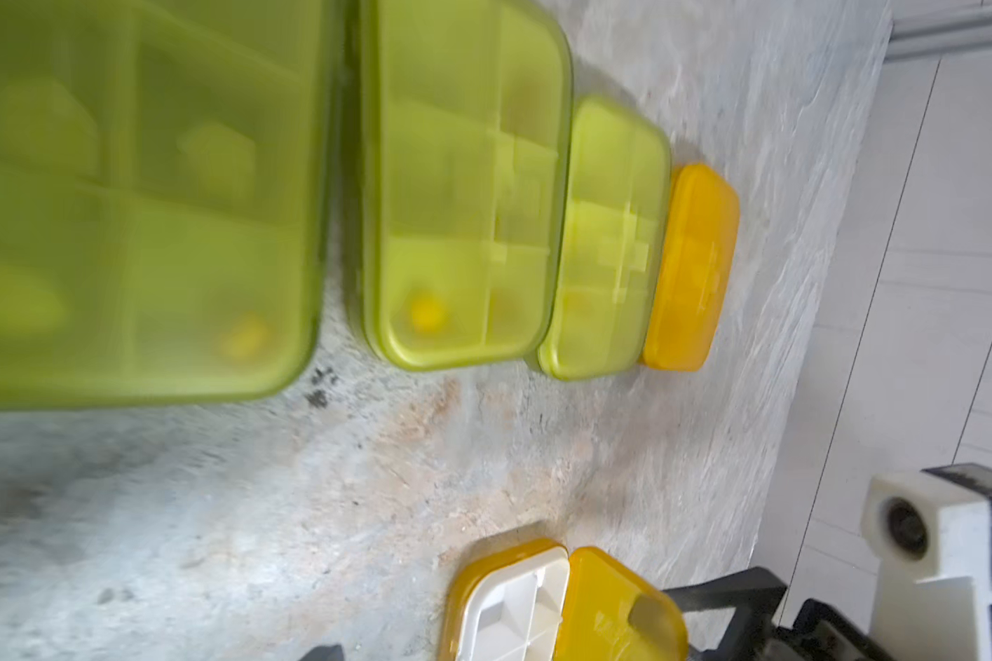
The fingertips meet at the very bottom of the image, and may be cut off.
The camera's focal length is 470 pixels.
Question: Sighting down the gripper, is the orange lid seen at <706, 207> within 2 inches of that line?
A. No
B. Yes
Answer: A

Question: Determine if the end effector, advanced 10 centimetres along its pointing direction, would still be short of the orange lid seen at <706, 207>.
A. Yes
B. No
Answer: A

